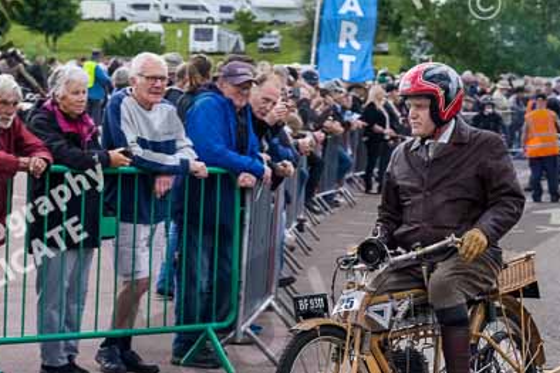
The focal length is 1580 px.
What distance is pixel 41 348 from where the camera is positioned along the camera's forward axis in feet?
31.5

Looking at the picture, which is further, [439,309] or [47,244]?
[47,244]

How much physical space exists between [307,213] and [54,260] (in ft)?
33.9

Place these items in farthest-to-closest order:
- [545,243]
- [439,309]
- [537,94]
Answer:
[537,94] → [545,243] → [439,309]

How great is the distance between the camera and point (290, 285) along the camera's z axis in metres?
14.2

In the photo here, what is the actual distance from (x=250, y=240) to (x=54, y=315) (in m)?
1.50

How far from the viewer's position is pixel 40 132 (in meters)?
9.55

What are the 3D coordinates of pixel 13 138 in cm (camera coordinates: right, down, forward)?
(-156, -28, 940)

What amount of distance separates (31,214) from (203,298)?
4.21 feet

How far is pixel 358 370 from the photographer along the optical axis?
274 inches

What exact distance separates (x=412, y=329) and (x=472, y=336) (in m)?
0.42

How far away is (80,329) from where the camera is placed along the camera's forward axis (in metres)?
9.63

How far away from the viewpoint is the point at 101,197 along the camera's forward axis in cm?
969

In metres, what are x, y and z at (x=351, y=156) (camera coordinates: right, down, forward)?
(1.19, -0.50, 26.25)

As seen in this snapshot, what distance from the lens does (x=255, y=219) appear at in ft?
34.1

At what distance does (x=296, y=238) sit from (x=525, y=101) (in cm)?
2351

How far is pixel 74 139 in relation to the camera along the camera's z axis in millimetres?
9668

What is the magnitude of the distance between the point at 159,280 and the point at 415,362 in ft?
19.7

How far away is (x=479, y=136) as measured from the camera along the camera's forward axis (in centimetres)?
750

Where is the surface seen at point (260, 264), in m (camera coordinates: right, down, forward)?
(-0.13, 0.54, 10.85)

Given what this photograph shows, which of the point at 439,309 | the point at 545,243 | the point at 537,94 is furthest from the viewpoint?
the point at 537,94

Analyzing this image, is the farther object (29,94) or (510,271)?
(29,94)

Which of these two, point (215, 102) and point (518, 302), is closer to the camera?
point (518, 302)
